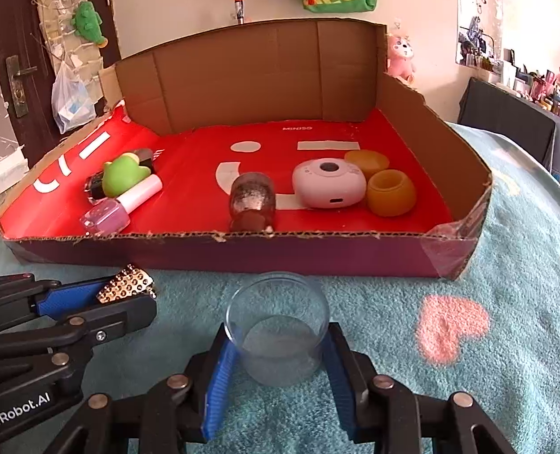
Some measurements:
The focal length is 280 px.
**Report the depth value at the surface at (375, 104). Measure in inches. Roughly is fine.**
12

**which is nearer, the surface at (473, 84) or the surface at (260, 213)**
surface at (260, 213)

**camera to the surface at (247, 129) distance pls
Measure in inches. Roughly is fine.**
13

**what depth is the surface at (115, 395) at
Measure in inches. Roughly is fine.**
4

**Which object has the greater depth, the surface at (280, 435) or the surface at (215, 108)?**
surface at (215, 108)

